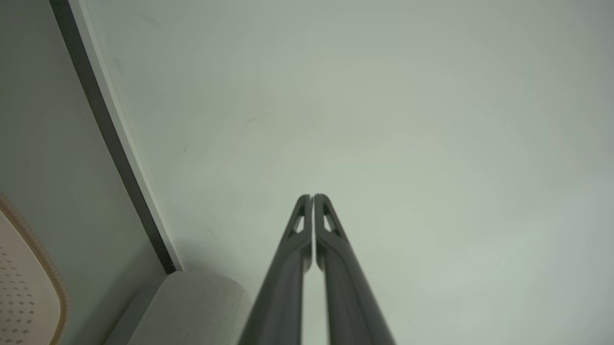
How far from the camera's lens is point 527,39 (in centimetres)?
46.1

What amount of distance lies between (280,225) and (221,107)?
0.381 meters

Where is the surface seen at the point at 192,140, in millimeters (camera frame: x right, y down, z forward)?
(-289, -106, 586)

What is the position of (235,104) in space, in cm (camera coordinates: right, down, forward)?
(-16.6, -18.1, 54.0)

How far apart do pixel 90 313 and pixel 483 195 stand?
107.5 cm

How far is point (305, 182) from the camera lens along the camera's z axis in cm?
64.9

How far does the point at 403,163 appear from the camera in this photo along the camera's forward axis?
24.31 inches

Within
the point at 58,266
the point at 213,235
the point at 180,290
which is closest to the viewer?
the point at 58,266

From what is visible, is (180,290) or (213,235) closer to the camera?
(180,290)

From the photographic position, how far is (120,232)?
2.089ft

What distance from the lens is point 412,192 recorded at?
2.175 feet

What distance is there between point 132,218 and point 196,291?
291 millimetres

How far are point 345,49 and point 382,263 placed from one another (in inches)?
26.60

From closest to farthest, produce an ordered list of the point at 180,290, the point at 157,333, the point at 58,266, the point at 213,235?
the point at 58,266 < the point at 157,333 < the point at 180,290 < the point at 213,235

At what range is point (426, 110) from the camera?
1.789 feet

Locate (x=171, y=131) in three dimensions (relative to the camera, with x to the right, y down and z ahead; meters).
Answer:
(-0.338, -0.126, 0.574)

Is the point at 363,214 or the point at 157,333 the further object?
the point at 363,214

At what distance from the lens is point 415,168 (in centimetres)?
62.4

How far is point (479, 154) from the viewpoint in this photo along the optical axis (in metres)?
0.598

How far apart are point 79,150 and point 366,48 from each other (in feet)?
2.217

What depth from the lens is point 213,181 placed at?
64.9 centimetres

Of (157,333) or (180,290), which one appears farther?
(180,290)

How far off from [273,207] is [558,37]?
0.774 metres
